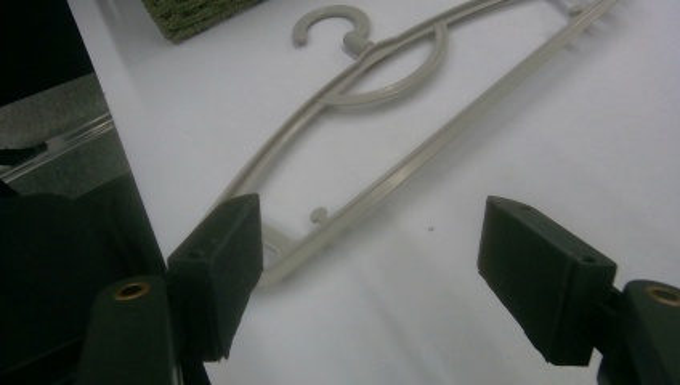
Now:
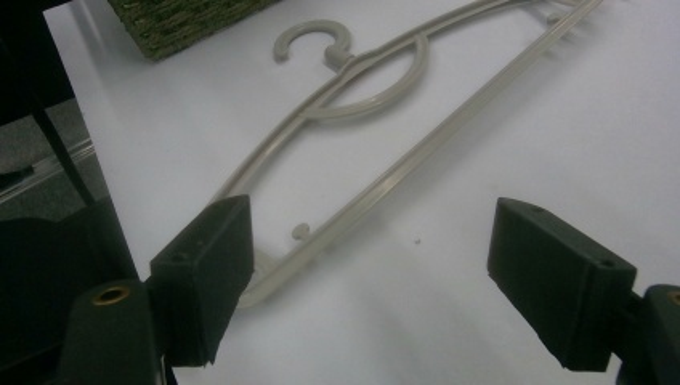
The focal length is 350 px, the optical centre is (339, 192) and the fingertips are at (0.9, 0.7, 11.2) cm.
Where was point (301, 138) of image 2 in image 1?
[319, 123]
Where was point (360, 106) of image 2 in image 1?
[377, 94]
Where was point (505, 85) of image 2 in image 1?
[525, 77]
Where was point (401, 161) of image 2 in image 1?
[414, 153]
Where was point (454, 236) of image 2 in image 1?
[466, 225]
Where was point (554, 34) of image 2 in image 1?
[575, 27]
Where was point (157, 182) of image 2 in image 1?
[178, 163]
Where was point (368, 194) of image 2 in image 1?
[379, 185]
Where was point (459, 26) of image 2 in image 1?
[480, 15]
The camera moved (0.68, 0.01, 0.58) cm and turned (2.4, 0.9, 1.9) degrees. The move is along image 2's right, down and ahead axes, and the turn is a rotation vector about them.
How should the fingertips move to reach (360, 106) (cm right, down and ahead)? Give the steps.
Match in image 1: (377, 94)
Lens distortion: small
With the camera's turn undone = (377, 94) rotated by (-2.4, -0.9, -1.9) degrees = (368, 109)
Shift in x = 368 - 360 = 8 px, too small to triangulate
Depth ≈ 24.1 cm
Right of the camera = (x - centre x) · depth / focal length = (360 - 339) · 24.1 / 350 = 1.4 cm
Down from the camera = (y - centre y) · depth / focal length = (106 - 192) · 24.1 / 350 = -5.9 cm
From the fingertips = (right, down, depth) - fingertips = (1.4, -5.9, 24.1) - (0.9, 0.7, 11.2) = (0.5, -6.6, 12.9) cm
Would closing now pinch that exact spot? no
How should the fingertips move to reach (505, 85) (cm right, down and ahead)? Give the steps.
Match in image 1: (525, 77)
Lens distortion: small
With the camera's turn undone = (525, 77) rotated by (-2.4, -0.9, -1.9) degrees = (512, 88)
Shift in x = 512 - 505 = 7 px, too small to triangulate
Depth ≈ 22.0 cm
Right of the camera ≈ 10.6 cm
Down from the camera ≈ -6.7 cm
From the fingertips = (right, down, depth) - fingertips = (10.6, -6.7, 22.0) - (0.9, 0.7, 11.2) = (9.7, -7.4, 10.8) cm
Would closing now pinch that exact spot? no
